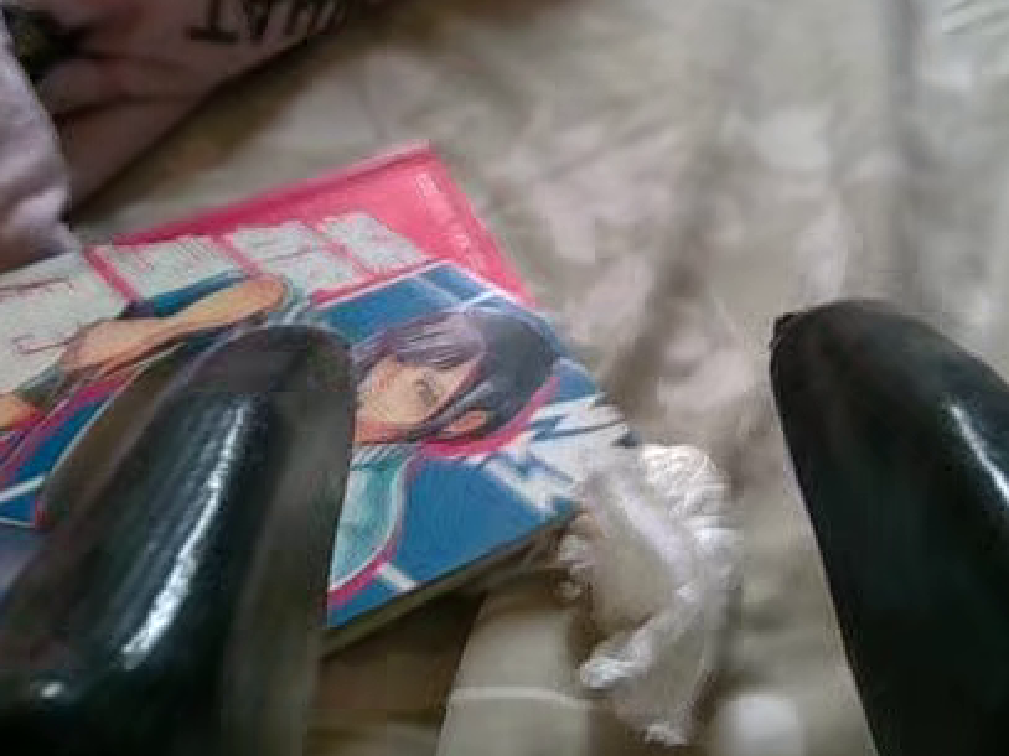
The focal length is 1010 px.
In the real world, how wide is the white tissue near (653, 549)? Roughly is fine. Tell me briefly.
I'd say 0.03 m.

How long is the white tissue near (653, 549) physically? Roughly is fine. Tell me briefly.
That's around 0.07 m.

